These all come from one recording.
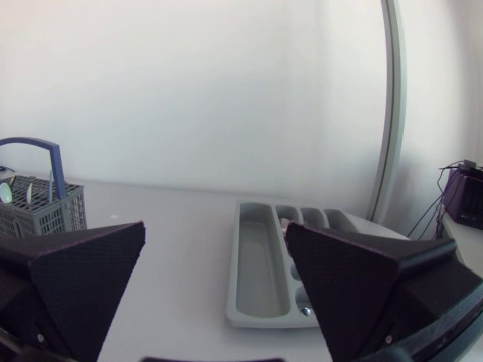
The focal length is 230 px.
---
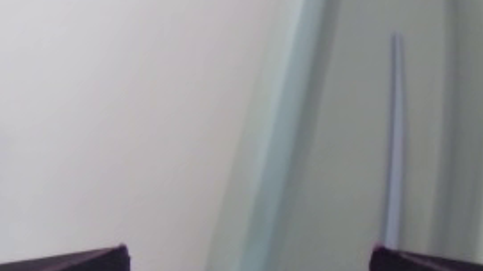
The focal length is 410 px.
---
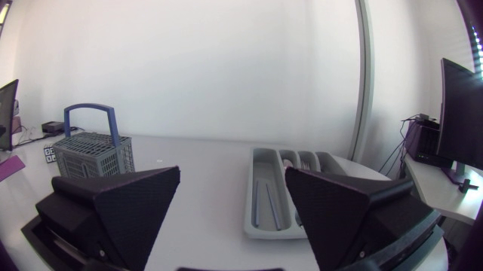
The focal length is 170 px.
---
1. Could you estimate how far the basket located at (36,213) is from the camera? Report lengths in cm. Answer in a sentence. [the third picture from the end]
The scene depth at the basket located at (36,213) is 23.1 centimeters.
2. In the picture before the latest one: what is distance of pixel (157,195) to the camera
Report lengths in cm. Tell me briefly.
The depth of pixel (157,195) is 18.0 centimeters.
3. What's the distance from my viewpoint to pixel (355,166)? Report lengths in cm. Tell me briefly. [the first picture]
The distance from the camera to pixel (355,166) is 86.4 centimeters.
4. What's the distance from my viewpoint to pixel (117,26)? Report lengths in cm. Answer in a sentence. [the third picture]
From where the picture was taken, pixel (117,26) is about 67.3 centimeters away.
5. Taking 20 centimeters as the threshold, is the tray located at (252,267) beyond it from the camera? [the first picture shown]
Yes.
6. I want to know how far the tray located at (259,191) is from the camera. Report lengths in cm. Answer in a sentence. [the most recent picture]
The photo places the tray located at (259,191) at a depth of 40.7 centimeters.
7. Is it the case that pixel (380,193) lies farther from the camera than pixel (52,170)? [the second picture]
No.
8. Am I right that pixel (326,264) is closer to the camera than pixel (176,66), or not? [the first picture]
Yes.
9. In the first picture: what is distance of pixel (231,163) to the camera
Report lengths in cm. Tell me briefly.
The range from the camera to pixel (231,163) is 79.8 centimeters.
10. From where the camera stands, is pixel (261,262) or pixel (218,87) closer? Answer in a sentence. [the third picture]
Of pixel (218,87) and pixel (261,262), the one nearer the lens is pixel (261,262).
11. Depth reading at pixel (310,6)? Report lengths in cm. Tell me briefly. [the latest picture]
From the lens, pixel (310,6) is about 67.3 centimeters away.
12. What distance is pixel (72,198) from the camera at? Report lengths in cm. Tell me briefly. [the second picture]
Pixel (72,198) lies at roughly 18.8 centimeters from the camera.
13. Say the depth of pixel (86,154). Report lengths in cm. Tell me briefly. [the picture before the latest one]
The scene depth at pixel (86,154) is 19.7 centimeters.
